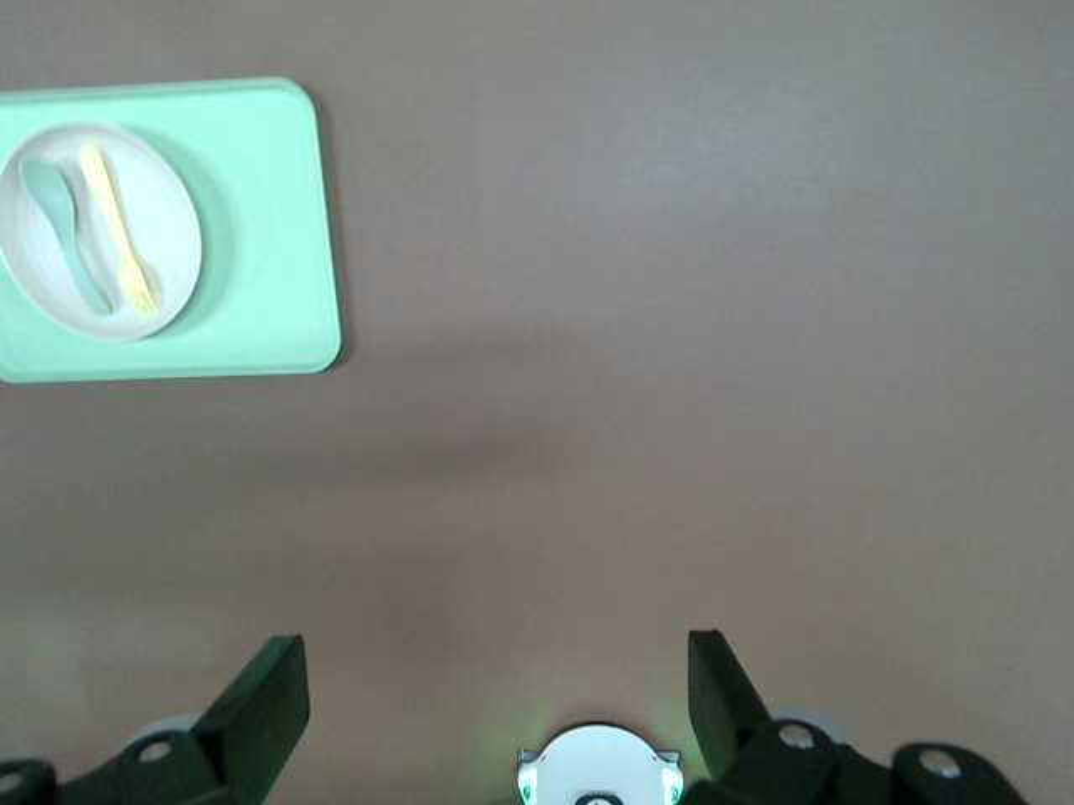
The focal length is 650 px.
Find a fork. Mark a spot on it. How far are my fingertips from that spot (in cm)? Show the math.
Where the fingertips would meet: at (498, 641), depth ≈ 16.4 cm
Fork: at (131, 275), depth ≈ 61.8 cm
Ahead = object depth − fingertip depth = 61.8 − 16.4 = 45.4 cm
Right of the fingertips ≈ -38.2 cm
Down from the fingertips ≈ -18.4 cm
Distance = √(ahead² + right² + down²) = √(45.4² + (-38.2)² + (-18.4)²) = 62.1 cm
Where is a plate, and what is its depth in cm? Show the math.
Pixel: (155, 200)
Opposite edges: (100, 124), (100, 337)
Apparent size = 337 − 124 = 213 px
True size ≈ 20.0 cm
Depth = focal length × true size ÷ apparent size = 650 × 20.0 ÷ 213 = 61.0 cm
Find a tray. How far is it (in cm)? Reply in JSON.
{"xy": [237, 138], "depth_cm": 58.9}
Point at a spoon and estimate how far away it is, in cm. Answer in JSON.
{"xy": [46, 185], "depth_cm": 59.5}
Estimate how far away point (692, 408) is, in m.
0.628
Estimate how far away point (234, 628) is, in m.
0.728
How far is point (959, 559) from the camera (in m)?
0.648
